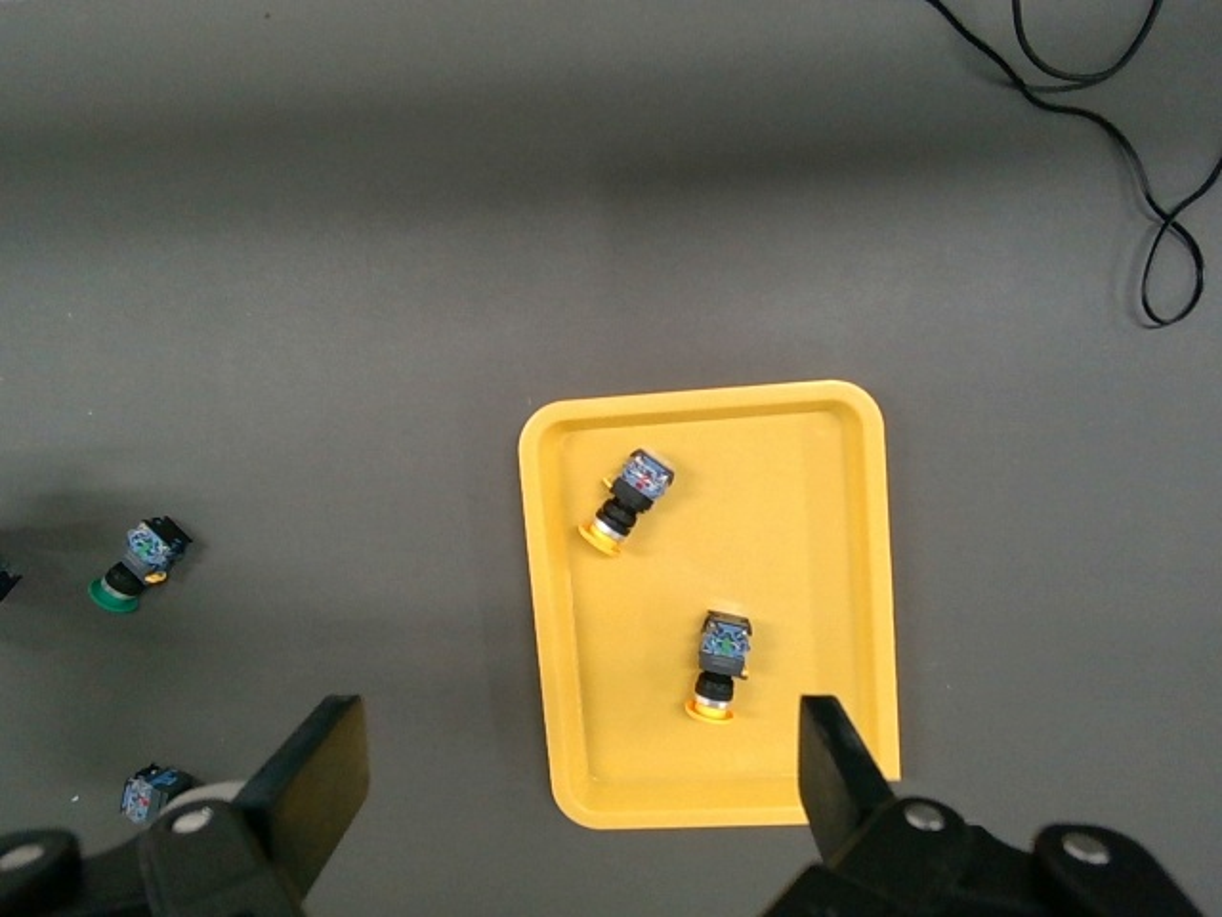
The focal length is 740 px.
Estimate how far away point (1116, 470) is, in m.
0.539
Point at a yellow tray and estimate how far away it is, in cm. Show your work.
Position in the image: (766, 530)
Opposite edges: (697, 390), (730, 825)
Apparent size = √((730 - 697)² + (825 - 390)²) = 436 px
Actual size ≈ 33.1 cm
Distance from the camera = focal length · actual size / apparent size = 740 · 33.1 / 436 = 56.2 cm
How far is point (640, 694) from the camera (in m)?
0.587
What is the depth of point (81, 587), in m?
0.628
